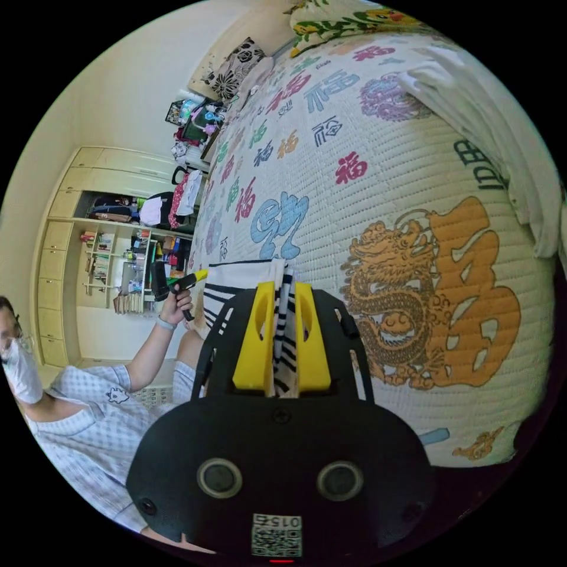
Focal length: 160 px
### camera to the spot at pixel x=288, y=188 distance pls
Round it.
23 centimetres.

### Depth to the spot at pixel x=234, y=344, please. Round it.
7 centimetres.

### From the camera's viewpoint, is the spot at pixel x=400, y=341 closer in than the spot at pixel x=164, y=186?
Yes.

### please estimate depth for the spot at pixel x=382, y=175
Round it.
13 centimetres.

